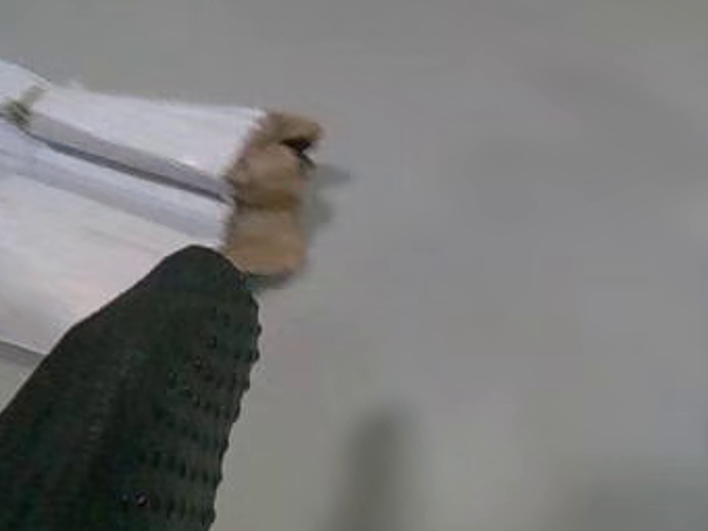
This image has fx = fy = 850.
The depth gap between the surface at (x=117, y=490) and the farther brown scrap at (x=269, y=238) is 18 cm.
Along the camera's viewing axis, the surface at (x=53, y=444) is 7 cm out.
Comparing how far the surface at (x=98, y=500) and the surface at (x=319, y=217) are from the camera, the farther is the surface at (x=319, y=217).
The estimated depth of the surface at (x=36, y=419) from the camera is 7 cm.
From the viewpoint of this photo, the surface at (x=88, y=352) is 8 cm away.
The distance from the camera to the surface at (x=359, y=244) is 28 cm.
